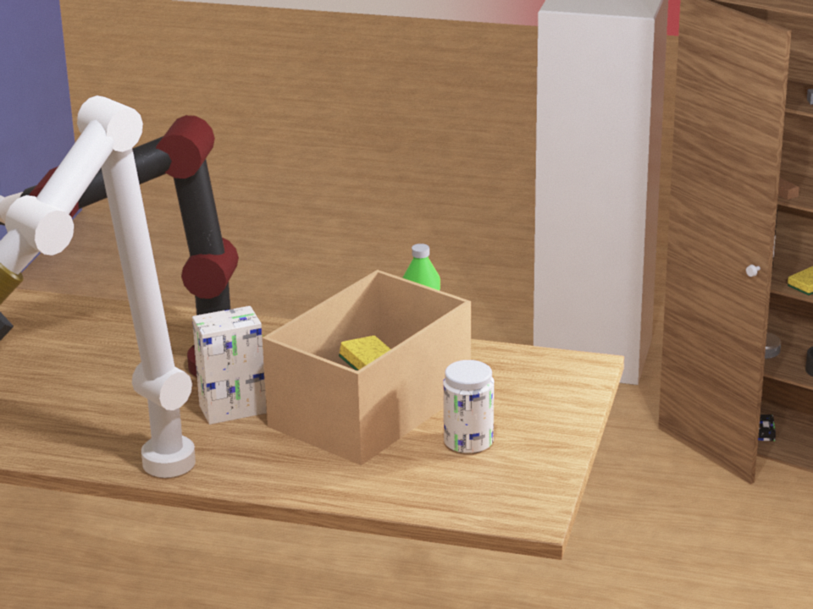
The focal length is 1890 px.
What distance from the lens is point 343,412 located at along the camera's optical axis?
301.1 centimetres

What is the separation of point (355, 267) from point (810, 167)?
1659mm

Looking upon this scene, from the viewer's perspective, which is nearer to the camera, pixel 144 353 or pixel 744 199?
pixel 144 353

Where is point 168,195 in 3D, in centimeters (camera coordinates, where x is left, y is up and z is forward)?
(78.8, 36.0, 624.3)

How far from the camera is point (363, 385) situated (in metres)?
2.98

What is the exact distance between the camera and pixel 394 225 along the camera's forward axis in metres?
6.01

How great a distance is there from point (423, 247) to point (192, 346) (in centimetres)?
44.2

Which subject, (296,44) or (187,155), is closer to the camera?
(187,155)

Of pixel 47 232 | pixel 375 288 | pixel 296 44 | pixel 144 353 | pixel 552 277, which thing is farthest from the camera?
pixel 296 44

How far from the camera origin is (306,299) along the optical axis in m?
5.57

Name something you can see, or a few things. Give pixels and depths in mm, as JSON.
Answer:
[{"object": "box", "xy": [229, 364], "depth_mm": 3116}]

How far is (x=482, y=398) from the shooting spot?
301.1 cm

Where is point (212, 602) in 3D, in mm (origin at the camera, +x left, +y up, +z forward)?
(438, -676, 4281)

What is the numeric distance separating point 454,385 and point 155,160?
2.015 ft

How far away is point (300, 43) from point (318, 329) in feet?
14.69

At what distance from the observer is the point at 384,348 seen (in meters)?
3.18

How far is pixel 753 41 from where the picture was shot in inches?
165.43

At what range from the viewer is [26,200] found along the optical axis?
8.518 feet
